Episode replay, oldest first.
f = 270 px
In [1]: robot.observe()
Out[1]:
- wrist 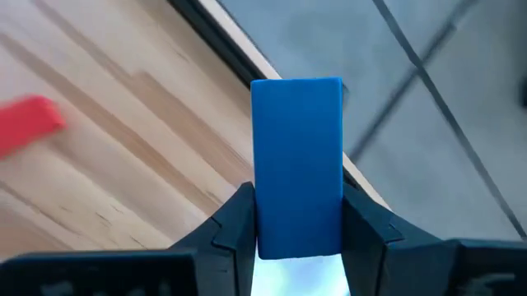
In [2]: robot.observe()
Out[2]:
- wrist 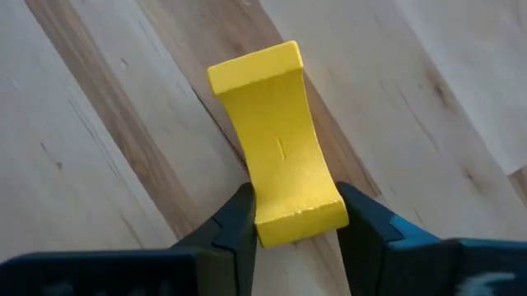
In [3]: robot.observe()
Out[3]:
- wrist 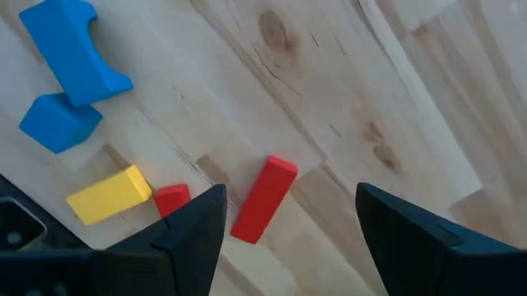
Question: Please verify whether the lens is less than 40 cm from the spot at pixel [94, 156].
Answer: Yes.

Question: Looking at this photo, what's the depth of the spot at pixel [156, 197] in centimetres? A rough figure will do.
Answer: 22

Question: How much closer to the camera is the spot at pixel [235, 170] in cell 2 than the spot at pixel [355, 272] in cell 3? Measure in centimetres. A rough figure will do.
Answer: 14

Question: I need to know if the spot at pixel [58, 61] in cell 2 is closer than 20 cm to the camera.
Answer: Yes.

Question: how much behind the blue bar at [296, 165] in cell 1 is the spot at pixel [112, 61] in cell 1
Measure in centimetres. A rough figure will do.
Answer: 18

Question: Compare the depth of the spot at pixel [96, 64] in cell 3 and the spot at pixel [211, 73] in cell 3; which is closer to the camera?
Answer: spot at pixel [96, 64] in cell 3

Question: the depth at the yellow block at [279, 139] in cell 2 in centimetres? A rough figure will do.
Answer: 9

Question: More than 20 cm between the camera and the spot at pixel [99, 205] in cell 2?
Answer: No.

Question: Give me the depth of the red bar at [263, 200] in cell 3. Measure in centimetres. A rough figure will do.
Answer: 22

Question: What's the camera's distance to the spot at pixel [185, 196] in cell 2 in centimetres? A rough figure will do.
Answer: 12

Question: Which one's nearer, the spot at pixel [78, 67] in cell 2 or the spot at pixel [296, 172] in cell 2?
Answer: spot at pixel [296, 172] in cell 2

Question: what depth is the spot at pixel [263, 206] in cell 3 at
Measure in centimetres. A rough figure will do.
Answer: 22

